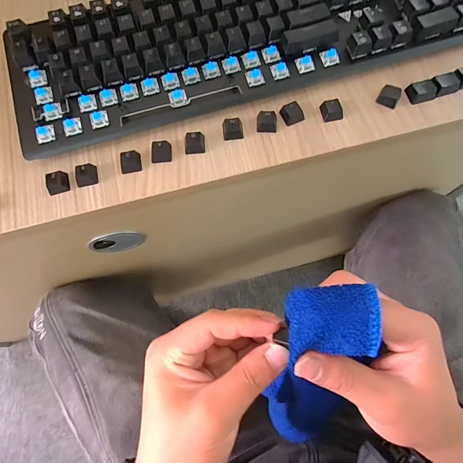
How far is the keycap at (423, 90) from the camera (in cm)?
28.9
